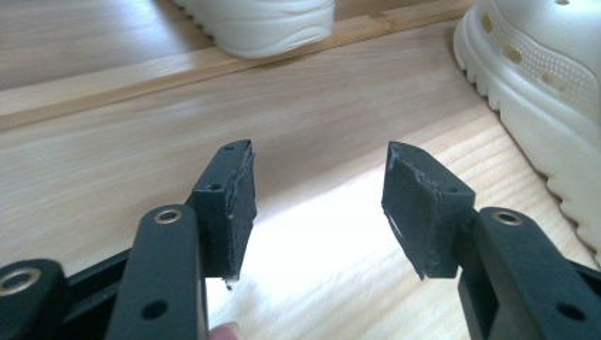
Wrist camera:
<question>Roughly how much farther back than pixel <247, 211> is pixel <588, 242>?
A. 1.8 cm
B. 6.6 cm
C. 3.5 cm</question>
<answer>B.</answer>
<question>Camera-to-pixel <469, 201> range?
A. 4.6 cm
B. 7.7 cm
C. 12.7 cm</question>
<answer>B.</answer>
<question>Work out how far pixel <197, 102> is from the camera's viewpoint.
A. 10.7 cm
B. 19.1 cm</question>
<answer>B.</answer>
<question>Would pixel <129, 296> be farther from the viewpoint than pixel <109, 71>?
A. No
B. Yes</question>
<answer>A.</answer>
